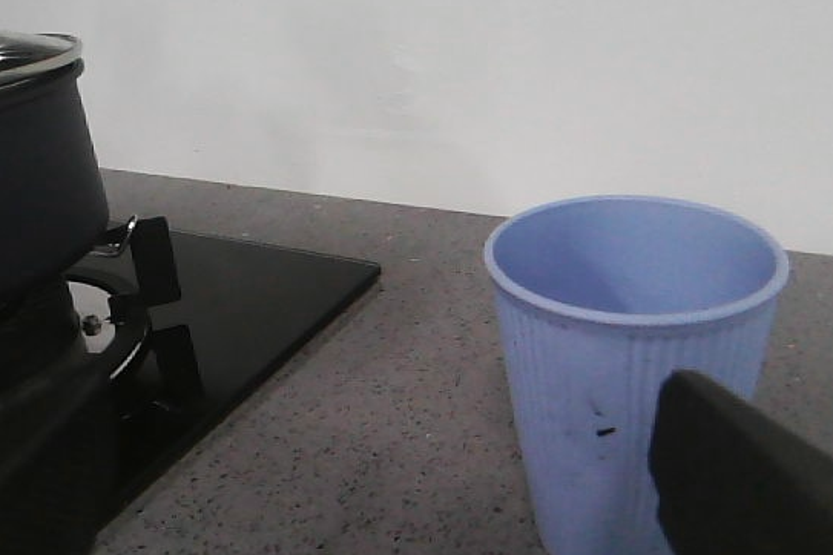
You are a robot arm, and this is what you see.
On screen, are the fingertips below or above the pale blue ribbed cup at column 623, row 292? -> below
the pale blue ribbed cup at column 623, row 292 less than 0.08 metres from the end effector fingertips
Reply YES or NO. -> NO
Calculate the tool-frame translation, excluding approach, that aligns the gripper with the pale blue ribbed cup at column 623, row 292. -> 0.080 metres right, 0.042 metres down
